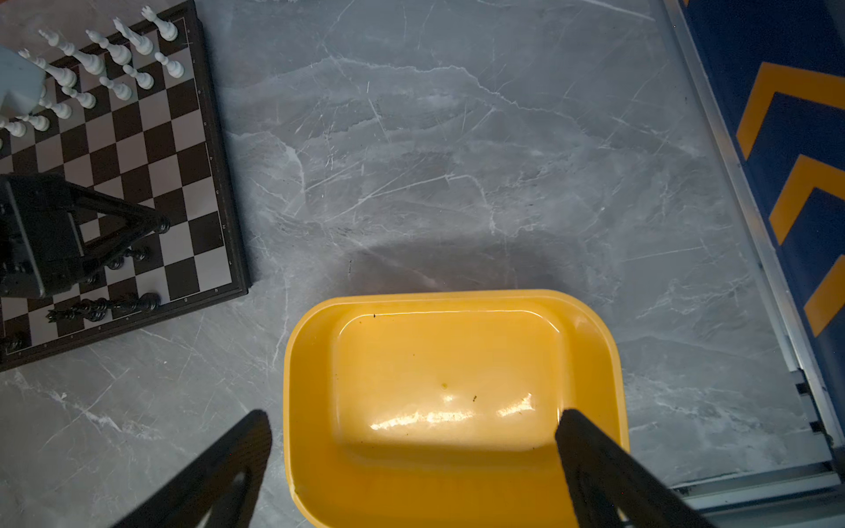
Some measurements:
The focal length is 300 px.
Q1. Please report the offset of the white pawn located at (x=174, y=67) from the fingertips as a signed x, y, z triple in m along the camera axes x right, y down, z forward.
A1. -0.254, -0.239, 0.222

